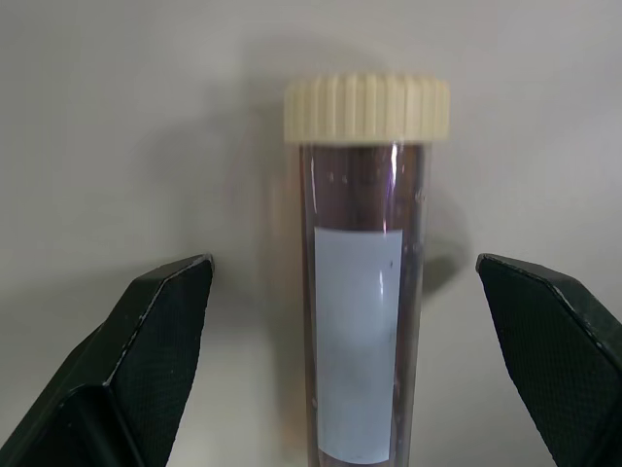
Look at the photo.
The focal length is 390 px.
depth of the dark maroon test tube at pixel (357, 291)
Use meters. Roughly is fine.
0.08 meters

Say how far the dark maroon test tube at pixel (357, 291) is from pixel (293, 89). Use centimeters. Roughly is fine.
4 centimeters

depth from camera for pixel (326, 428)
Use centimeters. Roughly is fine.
9 centimeters

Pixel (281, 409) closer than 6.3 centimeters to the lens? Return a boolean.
false

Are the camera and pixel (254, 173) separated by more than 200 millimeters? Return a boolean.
false

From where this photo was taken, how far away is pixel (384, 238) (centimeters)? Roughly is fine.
8 centimeters

